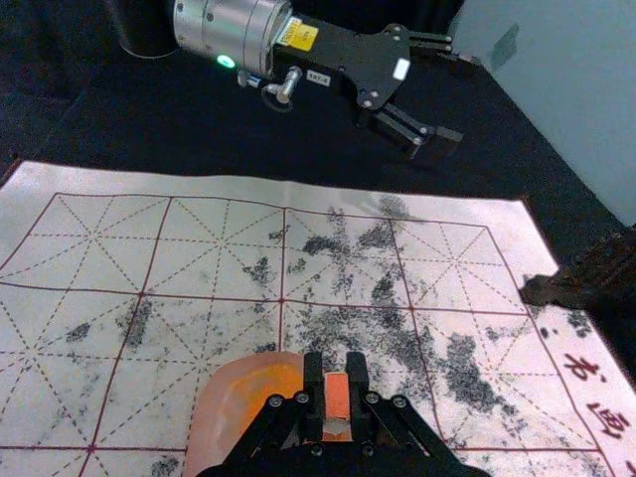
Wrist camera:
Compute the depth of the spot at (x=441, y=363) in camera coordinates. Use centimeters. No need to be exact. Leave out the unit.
27
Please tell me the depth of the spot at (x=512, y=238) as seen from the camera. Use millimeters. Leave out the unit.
371
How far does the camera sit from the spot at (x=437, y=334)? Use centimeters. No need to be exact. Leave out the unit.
29
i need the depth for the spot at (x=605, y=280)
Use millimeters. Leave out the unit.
292
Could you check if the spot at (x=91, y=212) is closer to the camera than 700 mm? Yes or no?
yes
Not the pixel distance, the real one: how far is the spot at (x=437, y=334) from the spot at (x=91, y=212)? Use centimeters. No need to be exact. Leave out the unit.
29
